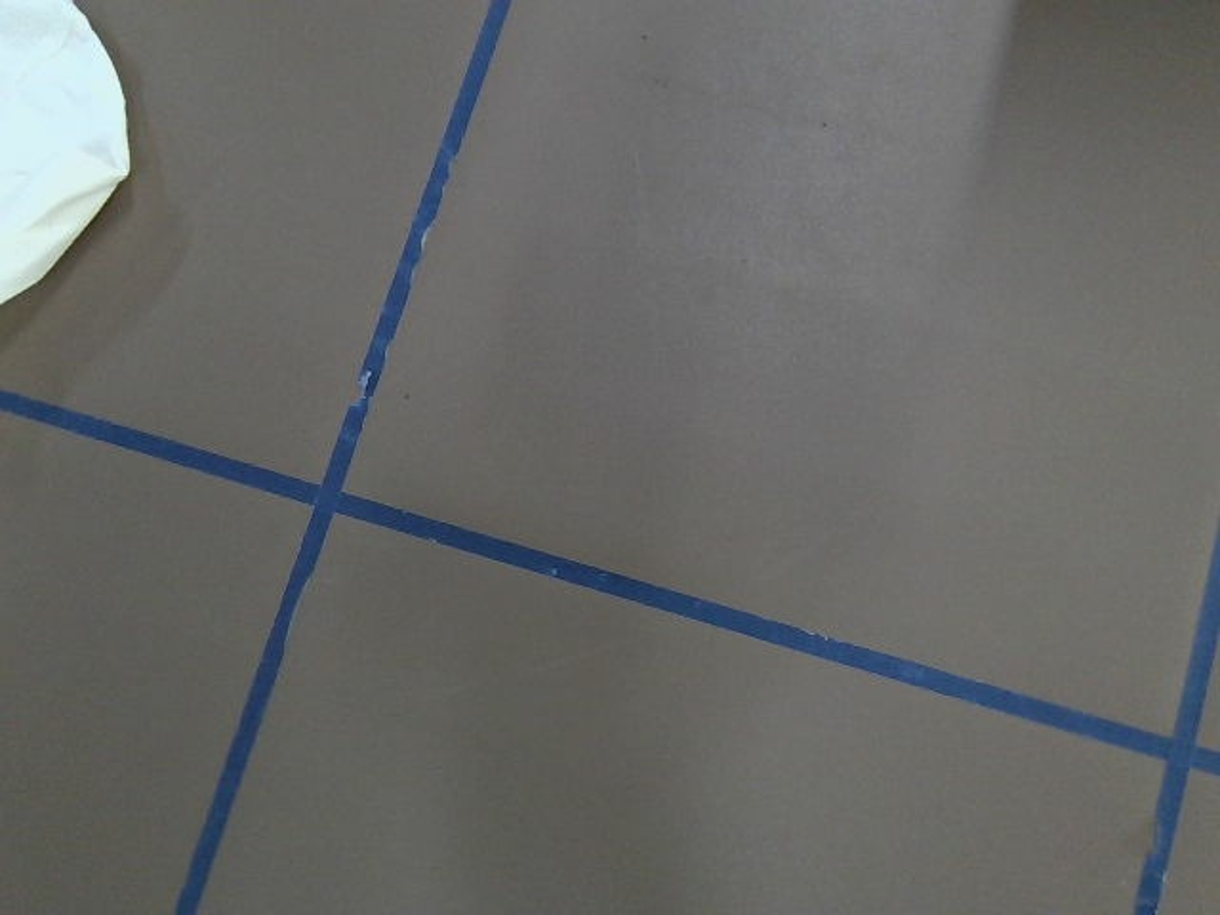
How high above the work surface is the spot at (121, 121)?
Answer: 0.0 cm.
